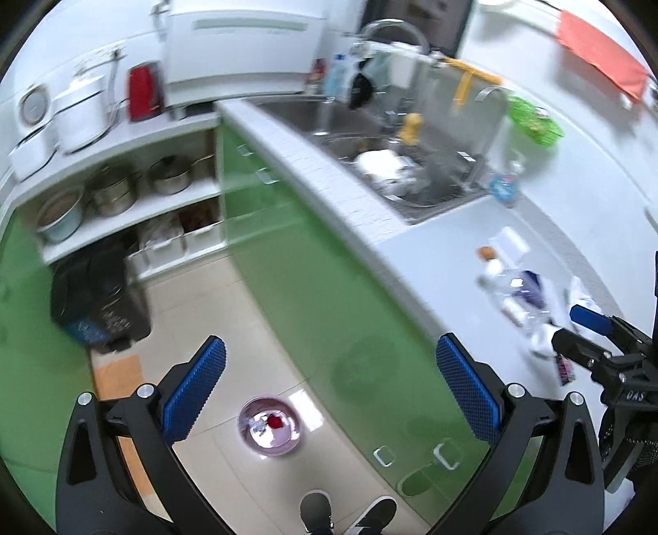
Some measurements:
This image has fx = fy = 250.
- camera distance the surface at (147, 224) minus the surface at (515, 389): 95.7 cm
- the surface at (433, 342) z-depth: 29.7 cm
- the surface at (508, 184) depth: 52.3 cm
